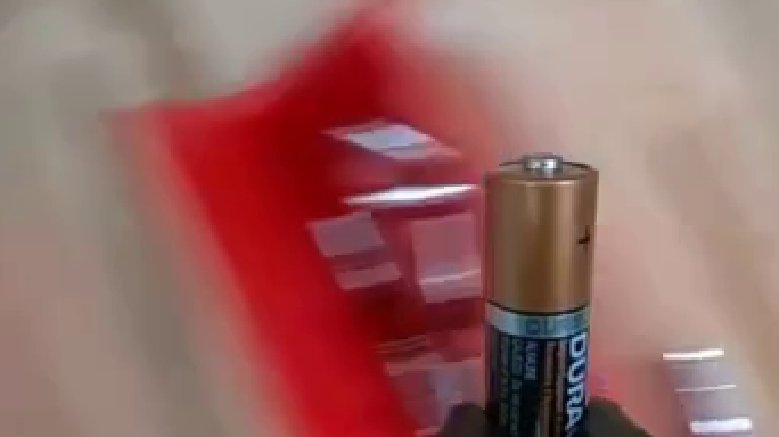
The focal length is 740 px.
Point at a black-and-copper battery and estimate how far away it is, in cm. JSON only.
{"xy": [540, 190], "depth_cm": 8.5}
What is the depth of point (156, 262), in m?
0.38
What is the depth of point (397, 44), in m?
0.33
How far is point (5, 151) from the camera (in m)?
0.41
